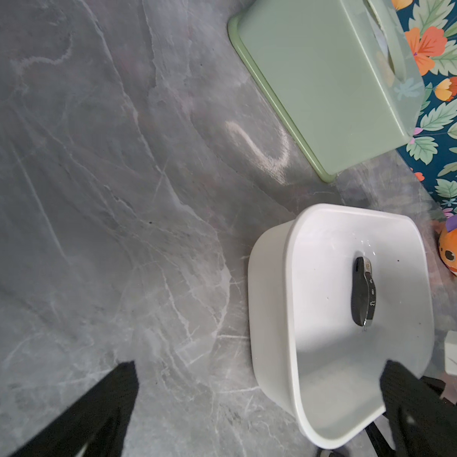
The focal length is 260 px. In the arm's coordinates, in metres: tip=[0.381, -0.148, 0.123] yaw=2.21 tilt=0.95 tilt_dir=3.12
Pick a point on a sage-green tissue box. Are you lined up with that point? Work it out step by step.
Sage-green tissue box: pixel (326, 54)
Going straight down, the gripper lands at: (163, 338)
Error right in the image ≈ 0.091 m
Error up in the image ≈ 0.214 m
Image right, in the arm's axes = (cos(yaw), sin(yaw)) = (cos(2.21), sin(2.21)) = (-0.597, 0.803)
Image up, in the arm's axes = (-sin(yaw), cos(yaw)) = (-0.803, -0.597)
Move = error right × image right + error up × image up = 0.091 × (-0.597, 0.803) + 0.214 × (-0.803, -0.597) = (-0.226, -0.055) m
New position = tip + move = (0.381, -0.148) + (-0.226, -0.055) = (0.155, -0.203) m
Distance to move = √((-0.226)² + (-0.055)²) = 0.233 m
Lined up (within 0.02 m)? 0.233 ≥ 0.02, so no
